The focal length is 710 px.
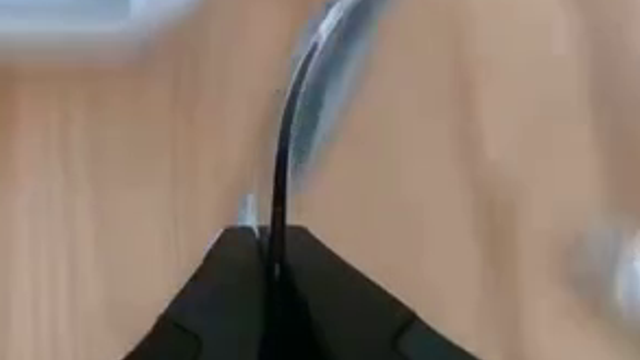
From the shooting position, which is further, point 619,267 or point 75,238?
point 619,267

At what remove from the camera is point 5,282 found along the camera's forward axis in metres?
0.184

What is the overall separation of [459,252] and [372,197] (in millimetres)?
31

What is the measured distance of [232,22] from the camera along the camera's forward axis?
224mm

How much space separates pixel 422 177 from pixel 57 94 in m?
0.115

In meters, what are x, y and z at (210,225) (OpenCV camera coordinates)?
(-0.032, 0.013, 0.205)

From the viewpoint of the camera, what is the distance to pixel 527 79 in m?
0.249

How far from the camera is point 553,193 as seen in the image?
0.789 feet

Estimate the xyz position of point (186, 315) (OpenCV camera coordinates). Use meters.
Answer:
(-0.014, 0.014, 0.075)

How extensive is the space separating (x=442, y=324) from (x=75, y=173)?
11.6 centimetres

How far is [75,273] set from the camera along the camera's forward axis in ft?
0.625

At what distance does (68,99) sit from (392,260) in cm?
10.8

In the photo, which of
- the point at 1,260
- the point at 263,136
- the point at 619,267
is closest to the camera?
the point at 1,260

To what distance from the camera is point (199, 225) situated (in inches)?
8.04

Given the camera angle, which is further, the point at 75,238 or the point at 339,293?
the point at 75,238

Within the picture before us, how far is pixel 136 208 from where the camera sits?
20.0 cm

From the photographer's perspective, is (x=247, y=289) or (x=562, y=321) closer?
(x=247, y=289)

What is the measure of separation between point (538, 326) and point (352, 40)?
10.5cm

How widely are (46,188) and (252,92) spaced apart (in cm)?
6.9

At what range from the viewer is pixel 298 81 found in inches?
8.67

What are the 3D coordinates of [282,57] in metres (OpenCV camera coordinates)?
(-0.012, -0.039, 0.225)

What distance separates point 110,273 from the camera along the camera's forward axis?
0.193m

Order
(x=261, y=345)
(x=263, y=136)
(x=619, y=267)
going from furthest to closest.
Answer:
(x=619, y=267), (x=263, y=136), (x=261, y=345)
